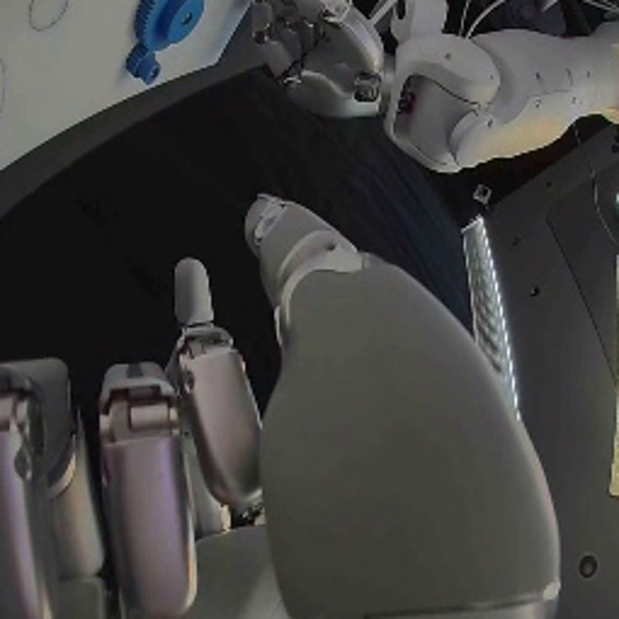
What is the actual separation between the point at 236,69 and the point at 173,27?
0.324m

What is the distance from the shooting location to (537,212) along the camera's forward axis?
1.980 m

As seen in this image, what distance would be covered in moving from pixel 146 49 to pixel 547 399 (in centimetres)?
183.8

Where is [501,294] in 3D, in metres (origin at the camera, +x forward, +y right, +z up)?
(1.982, 1.275, 0.089)

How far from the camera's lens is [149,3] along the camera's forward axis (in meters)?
0.163

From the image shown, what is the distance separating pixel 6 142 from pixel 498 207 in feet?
9.498

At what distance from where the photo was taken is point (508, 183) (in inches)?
91.14

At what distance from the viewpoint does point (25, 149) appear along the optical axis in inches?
6.27

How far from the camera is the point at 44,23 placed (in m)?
0.108

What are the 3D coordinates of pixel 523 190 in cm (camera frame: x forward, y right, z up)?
(220.4, 166.1, 75.0)

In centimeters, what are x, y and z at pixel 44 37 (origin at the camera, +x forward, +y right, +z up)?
(11.5, -13.5, 11.8)

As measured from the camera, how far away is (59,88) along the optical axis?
0.505 ft

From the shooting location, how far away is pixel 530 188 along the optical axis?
213.4cm

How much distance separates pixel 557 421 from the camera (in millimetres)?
1285

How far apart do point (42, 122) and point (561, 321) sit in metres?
2.047

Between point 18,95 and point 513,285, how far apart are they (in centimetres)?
233.3

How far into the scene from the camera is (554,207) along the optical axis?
6.072 feet

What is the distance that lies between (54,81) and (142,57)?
72mm
